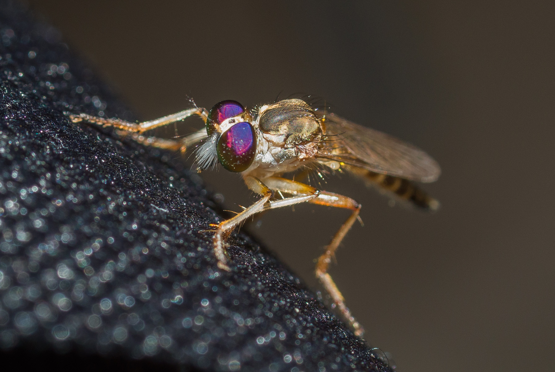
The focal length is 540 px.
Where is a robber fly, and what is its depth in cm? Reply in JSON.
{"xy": [291, 151], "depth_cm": 1.6}
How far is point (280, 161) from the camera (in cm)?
1.6
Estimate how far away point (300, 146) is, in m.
0.016
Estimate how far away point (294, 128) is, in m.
0.016
